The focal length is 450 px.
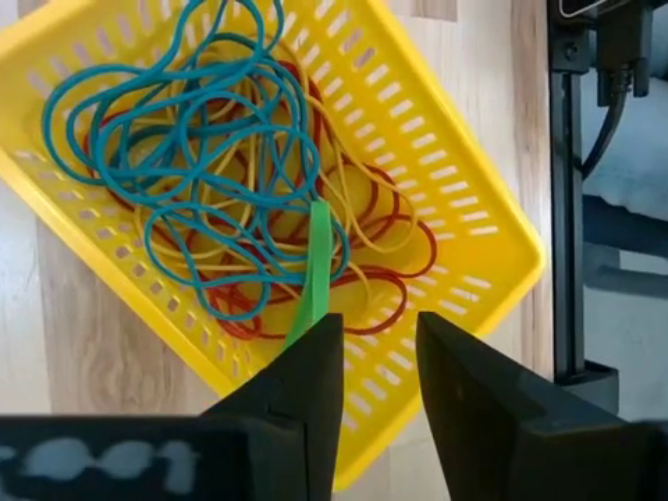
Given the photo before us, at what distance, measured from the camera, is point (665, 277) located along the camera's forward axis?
0.623 meters

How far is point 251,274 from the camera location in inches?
6.47

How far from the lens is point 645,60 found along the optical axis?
19.6 centimetres

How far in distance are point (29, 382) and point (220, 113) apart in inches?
4.60

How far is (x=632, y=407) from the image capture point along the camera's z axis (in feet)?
4.558

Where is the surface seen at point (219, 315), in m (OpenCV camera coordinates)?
(-0.040, 0.023, 0.157)

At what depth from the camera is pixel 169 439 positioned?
3.5cm

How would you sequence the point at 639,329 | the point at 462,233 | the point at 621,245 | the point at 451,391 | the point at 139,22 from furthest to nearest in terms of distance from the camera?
the point at 639,329, the point at 621,245, the point at 462,233, the point at 139,22, the point at 451,391

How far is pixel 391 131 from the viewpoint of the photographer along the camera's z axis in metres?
0.169

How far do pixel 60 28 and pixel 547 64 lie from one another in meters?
0.215

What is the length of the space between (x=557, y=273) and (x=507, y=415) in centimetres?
19.7

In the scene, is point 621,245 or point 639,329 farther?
point 639,329

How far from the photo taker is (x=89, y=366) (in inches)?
6.54

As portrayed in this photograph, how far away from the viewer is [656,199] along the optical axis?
57.7 centimetres

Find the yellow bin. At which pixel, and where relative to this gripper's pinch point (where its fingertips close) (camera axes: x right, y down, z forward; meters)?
(480, 221), offset (0.042, -0.031, 0.058)

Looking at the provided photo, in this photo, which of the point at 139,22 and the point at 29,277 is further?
the point at 29,277

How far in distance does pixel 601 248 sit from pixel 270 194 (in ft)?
2.423

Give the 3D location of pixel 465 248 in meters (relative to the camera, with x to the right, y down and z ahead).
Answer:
(0.053, -0.001, 0.180)
